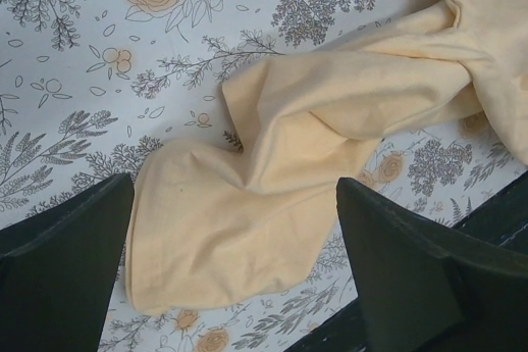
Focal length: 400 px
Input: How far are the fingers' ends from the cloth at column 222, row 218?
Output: About 14 centimetres.
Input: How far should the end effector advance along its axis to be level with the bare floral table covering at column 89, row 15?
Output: About 11 centimetres.
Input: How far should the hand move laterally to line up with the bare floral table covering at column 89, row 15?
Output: 8 centimetres to the left.
